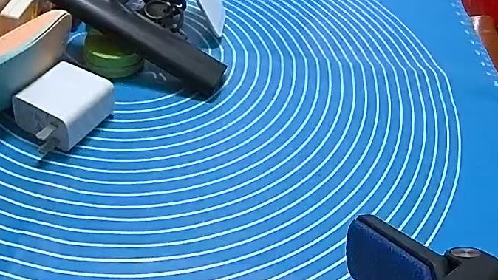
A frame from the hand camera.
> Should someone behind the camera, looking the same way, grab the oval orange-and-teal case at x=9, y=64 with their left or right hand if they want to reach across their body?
right
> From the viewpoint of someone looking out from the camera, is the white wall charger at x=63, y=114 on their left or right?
left
